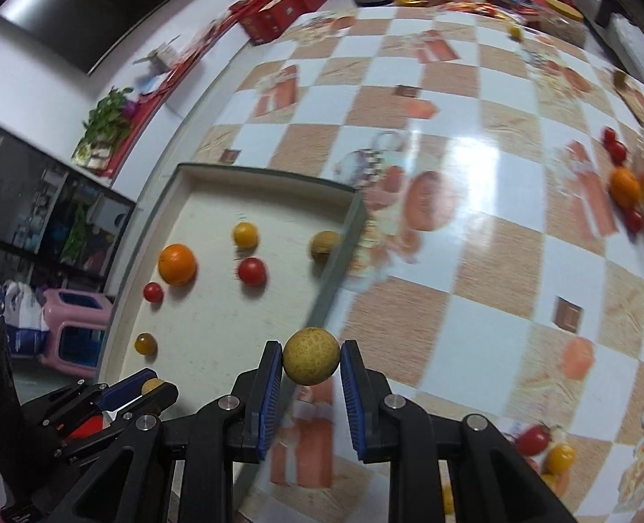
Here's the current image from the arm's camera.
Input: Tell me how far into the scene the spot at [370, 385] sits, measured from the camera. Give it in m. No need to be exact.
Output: 0.08 m.
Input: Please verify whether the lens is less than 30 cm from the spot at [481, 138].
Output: Yes.
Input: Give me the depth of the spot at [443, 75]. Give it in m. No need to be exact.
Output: 0.23 m.
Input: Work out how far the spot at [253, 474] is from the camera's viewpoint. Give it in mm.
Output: 164 mm.
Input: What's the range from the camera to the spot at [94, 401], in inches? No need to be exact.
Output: 5 in.
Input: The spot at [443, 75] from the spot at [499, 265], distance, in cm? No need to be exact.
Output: 21 cm.
